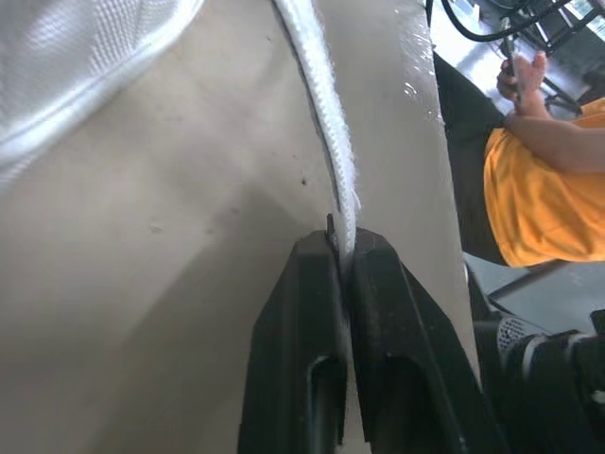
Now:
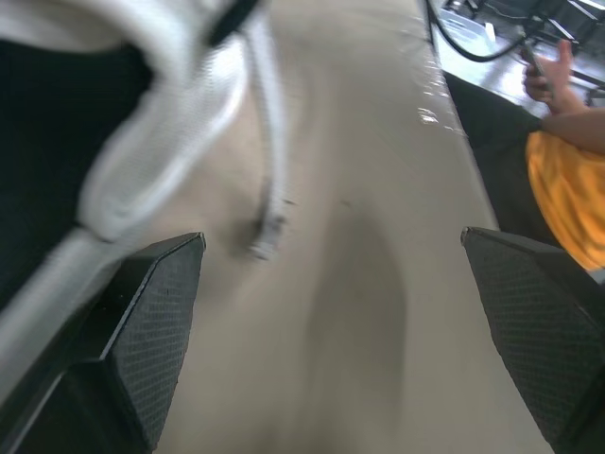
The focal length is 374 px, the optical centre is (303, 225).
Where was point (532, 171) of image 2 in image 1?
[487, 165]
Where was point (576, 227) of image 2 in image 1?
[512, 226]
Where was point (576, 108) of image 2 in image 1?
[539, 114]
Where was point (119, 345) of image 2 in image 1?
on the gripper
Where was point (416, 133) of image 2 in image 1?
[397, 112]
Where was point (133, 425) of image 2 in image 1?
on the gripper
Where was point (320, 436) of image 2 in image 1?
out of view
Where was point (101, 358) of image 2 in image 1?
on the gripper
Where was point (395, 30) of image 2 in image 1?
out of view
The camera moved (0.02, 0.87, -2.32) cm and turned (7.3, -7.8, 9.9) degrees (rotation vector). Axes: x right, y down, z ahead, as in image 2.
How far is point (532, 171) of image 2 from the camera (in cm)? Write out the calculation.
In image 1: (487, 165)
Lens distortion: small
Without the rotation = (487, 165) rotated by (-7.3, 7.8, -9.9) degrees = (541, 173)
Disparity in x = 541 - 532 = 9 px, too small to triangulate
Depth by eye ≈ 77.5 cm
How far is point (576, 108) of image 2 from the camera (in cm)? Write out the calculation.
In image 1: (539, 114)
Lens distortion: small
Without the rotation = (539, 114) rotated by (-7.3, 7.8, -9.9) degrees = (585, 111)
Disparity in x = 585 - 576 = 9 px, too small to triangulate
Depth by eye ≈ 80.8 cm
